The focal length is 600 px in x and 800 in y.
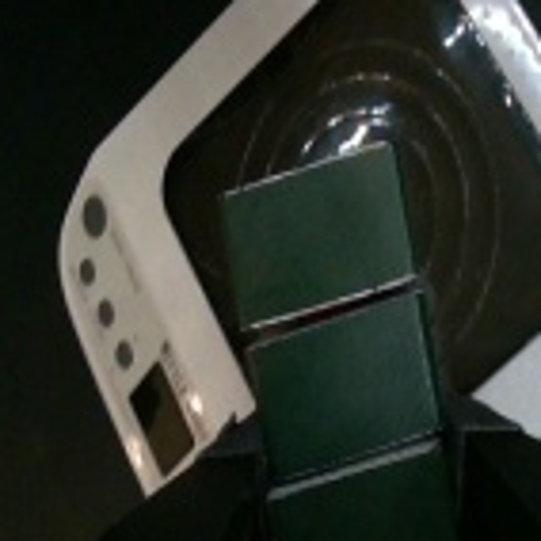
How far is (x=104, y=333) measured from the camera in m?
0.242

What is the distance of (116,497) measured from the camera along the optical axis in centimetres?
24.7

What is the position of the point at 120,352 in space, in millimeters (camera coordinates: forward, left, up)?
(239, 58, -24)

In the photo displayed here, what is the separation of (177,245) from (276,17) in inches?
2.88

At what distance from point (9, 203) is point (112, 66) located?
0.213ft

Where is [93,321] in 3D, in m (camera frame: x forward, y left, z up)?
(0.244, 0.070, -0.016)

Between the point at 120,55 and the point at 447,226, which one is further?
the point at 120,55

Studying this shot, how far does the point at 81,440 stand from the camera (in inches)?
9.98

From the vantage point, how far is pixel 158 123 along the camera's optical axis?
0.237 meters

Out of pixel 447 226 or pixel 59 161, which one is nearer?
pixel 447 226

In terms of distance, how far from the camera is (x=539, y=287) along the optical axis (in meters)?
0.194

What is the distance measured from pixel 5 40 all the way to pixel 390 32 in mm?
176

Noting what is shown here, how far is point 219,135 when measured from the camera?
0.764ft

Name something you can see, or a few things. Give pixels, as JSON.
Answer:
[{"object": "green sushi roll", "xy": [344, 382]}]

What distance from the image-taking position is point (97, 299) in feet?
0.799

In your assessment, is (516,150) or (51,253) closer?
(516,150)

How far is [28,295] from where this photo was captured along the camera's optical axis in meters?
0.269

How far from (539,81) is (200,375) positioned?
14.2 centimetres
